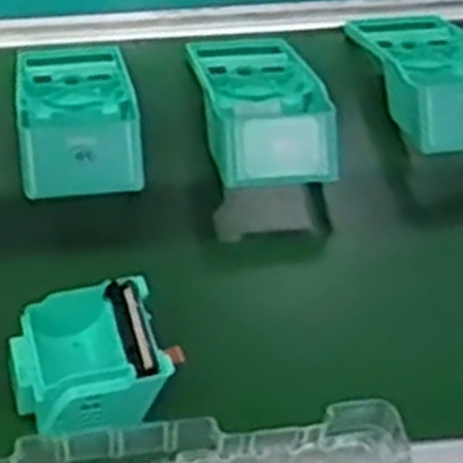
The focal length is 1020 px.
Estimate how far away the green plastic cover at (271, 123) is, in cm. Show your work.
Endpoints: (203, 112), (336, 112)
Actual size ≈ 9.9 cm
Size in the image = 336 − 203 = 133 px
Distance from the camera = focal length × actual size / size in the image = 1020 × 9.9 / 133 = 75.9 cm
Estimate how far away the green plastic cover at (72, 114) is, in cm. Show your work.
Endpoints: (79, 47), (79, 197)
Actual size ≈ 10.9 cm
Size in the image = 197 − 47 = 150 px
Distance from the camera = focal length × actual size / size in the image = 1020 × 10.9 / 150 = 74.1 cm
